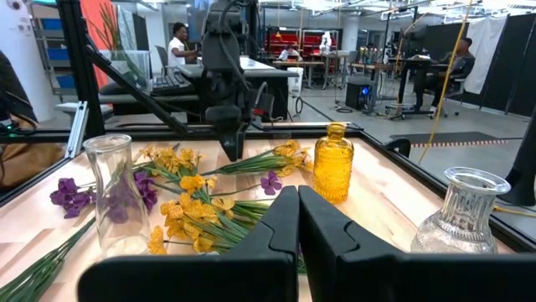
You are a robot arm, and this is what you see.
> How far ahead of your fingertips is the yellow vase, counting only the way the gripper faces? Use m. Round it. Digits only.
0.33
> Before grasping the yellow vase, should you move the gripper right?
Yes.
